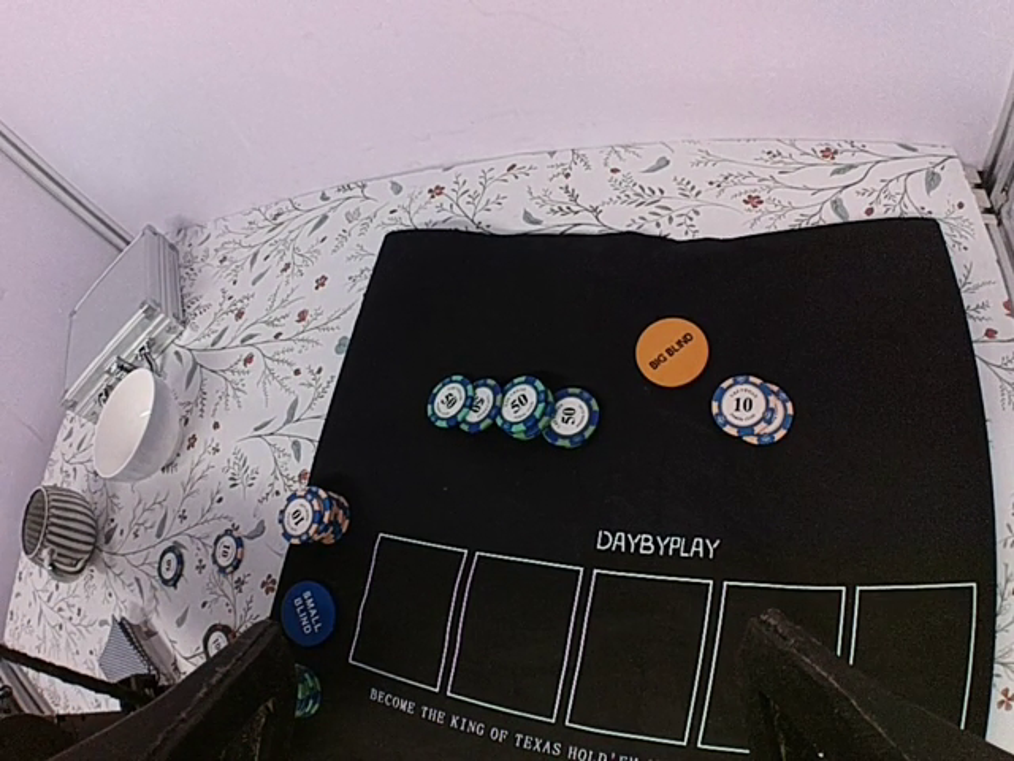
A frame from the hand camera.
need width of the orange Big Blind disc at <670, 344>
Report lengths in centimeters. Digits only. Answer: 4.8
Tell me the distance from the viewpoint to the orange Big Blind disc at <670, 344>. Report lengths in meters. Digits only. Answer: 0.345
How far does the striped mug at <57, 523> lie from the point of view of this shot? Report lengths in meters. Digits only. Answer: 0.428
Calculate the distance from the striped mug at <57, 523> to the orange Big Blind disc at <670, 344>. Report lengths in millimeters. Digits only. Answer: 628
